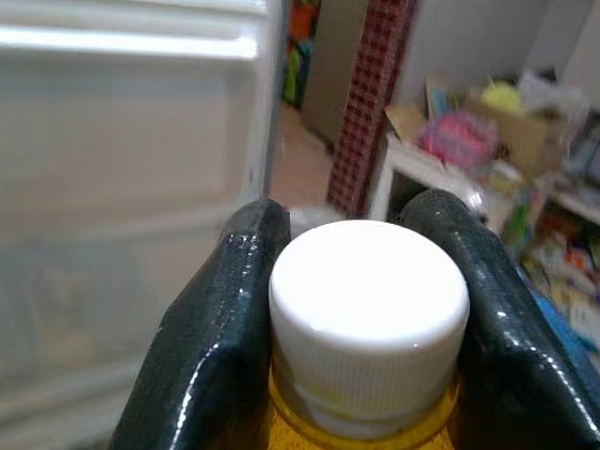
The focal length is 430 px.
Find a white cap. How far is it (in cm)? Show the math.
Pixel: (370, 300)
Opposite edges: (273, 330), (464, 330)
Apparent size = 464 - 273 = 191 px
True size ≈ 2.7 cm
Depth = focal length × true size / apparent size = 430 × 2.7 / 191 = 6.1 cm
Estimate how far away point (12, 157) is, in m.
0.429
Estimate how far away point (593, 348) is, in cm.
126.8
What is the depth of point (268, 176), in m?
0.557
